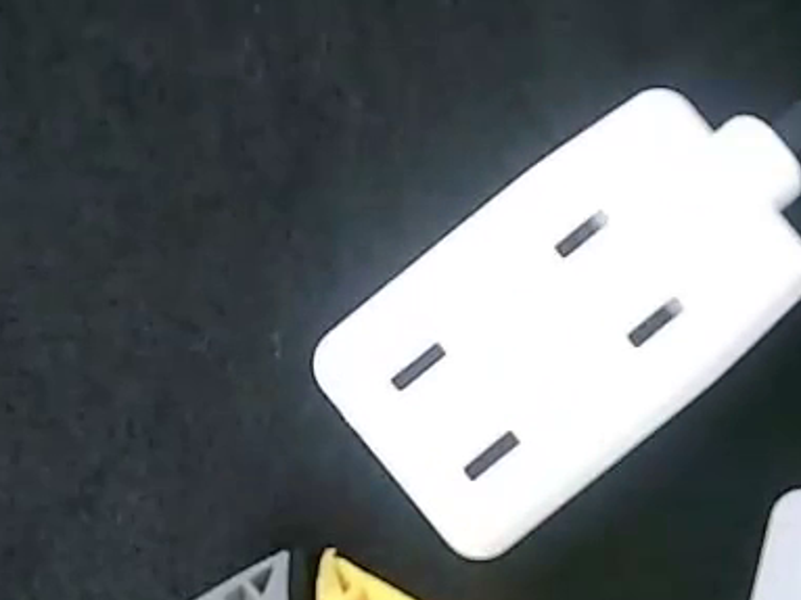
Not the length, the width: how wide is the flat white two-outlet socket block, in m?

0.029

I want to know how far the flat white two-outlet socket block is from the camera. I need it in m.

0.097

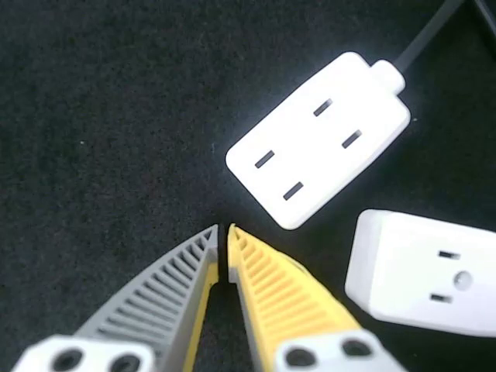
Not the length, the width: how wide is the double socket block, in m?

0.029

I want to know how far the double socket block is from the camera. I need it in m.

0.097

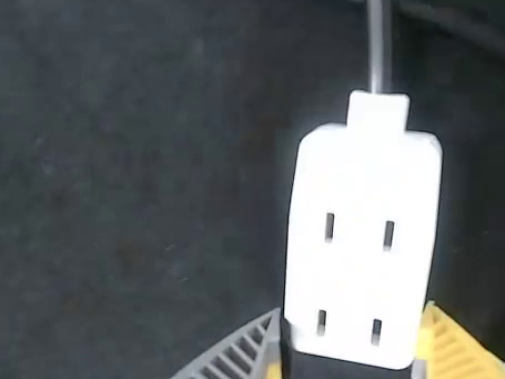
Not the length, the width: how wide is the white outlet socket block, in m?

0.030

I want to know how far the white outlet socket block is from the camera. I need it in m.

0.101

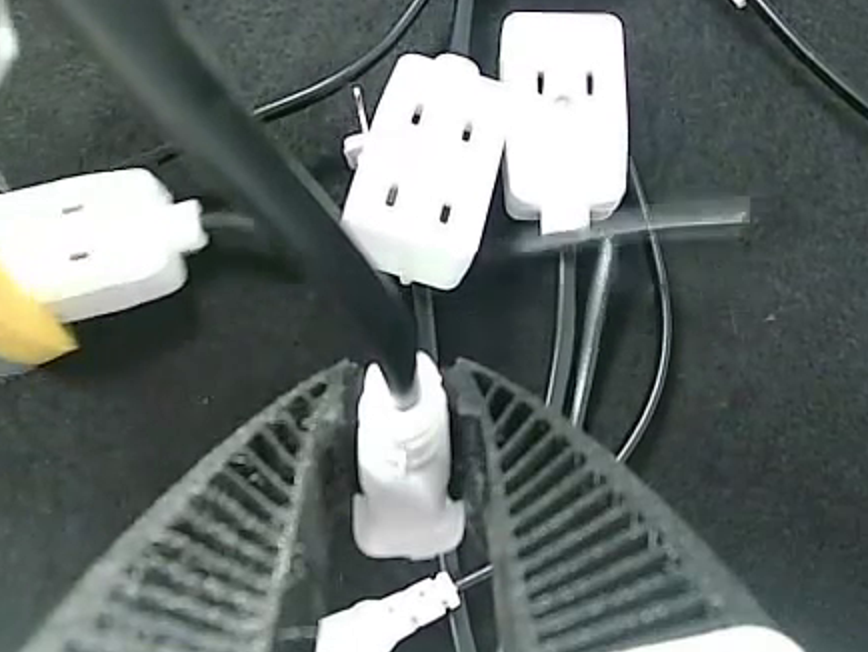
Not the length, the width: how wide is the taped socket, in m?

0.028

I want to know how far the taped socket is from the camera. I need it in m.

0.212

